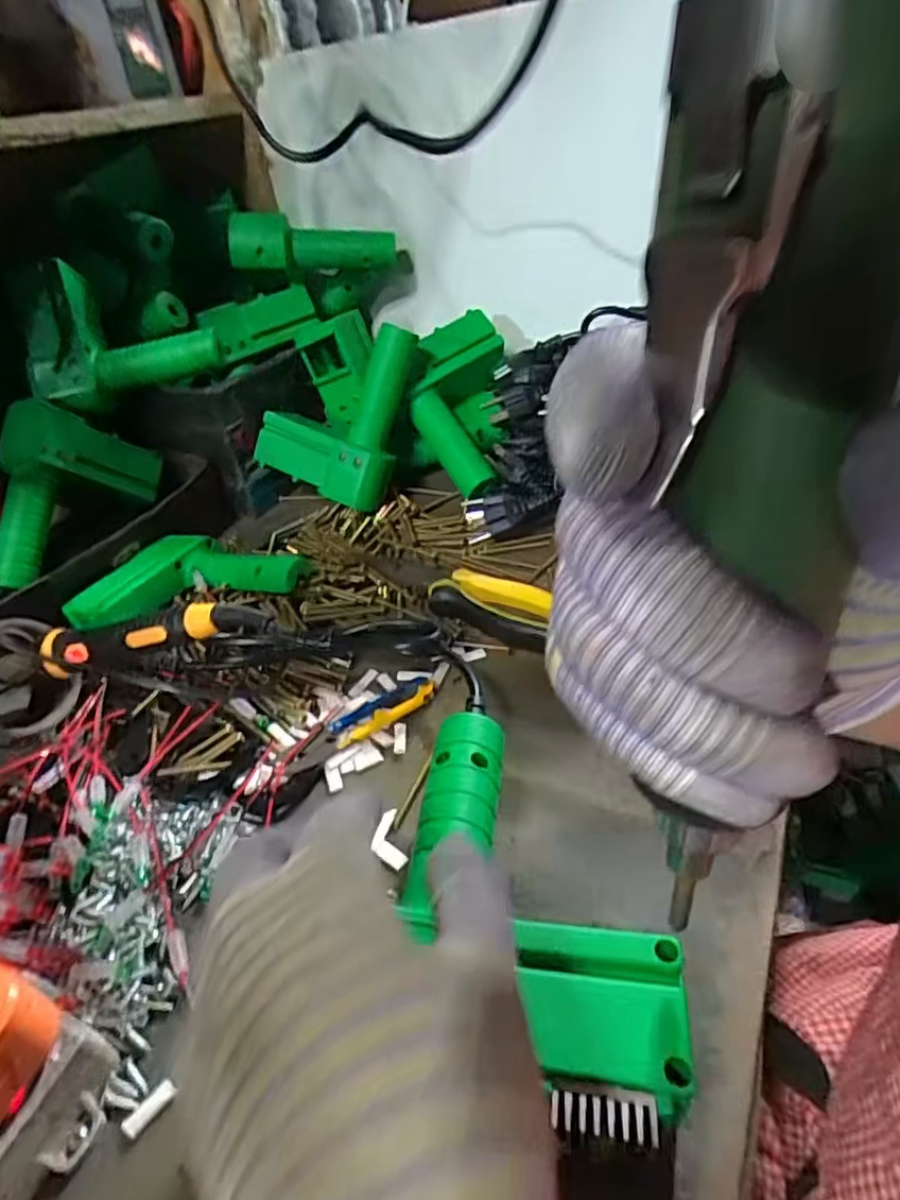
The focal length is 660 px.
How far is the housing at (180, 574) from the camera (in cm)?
49.1
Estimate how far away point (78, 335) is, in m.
0.52
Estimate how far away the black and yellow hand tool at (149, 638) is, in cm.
31.8
